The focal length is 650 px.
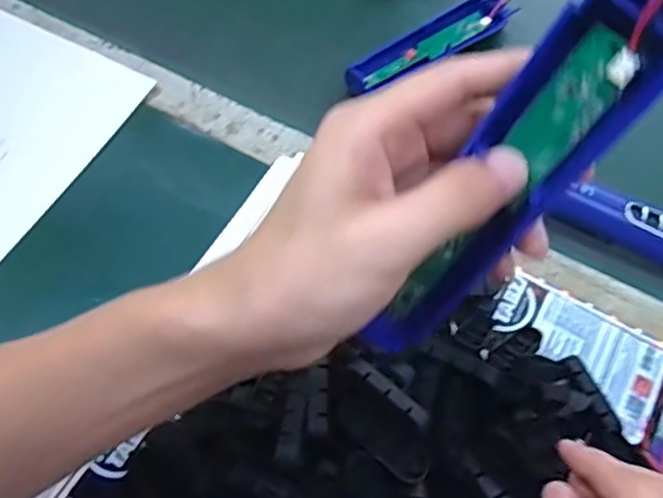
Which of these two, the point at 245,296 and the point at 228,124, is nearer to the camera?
the point at 245,296

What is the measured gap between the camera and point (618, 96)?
21.2 cm

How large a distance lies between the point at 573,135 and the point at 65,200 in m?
0.340

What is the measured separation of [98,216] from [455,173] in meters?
0.289

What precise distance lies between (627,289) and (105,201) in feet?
1.177

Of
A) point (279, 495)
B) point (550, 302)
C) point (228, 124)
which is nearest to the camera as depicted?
point (279, 495)

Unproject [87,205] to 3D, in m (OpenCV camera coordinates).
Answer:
(-0.165, -0.030, 0.433)

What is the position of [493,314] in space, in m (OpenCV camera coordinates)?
(0.102, 0.040, 0.416)

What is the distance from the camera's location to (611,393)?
15.67 inches

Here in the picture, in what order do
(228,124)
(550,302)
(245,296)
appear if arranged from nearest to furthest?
(245,296) < (550,302) < (228,124)

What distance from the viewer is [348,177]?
0.716 feet

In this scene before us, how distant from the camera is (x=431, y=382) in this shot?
13.23 inches

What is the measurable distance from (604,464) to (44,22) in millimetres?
506

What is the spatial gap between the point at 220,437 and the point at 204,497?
27 mm

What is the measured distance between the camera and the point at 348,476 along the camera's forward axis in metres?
0.303

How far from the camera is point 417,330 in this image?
0.271 m

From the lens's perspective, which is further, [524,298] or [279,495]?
[524,298]

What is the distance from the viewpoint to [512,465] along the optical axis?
337 millimetres

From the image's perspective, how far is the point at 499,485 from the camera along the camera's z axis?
331mm

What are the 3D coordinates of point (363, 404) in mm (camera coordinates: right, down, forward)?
(16, 75, 326)

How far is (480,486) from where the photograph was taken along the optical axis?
0.327 meters

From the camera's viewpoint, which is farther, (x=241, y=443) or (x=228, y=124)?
(x=228, y=124)

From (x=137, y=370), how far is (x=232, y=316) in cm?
5.0
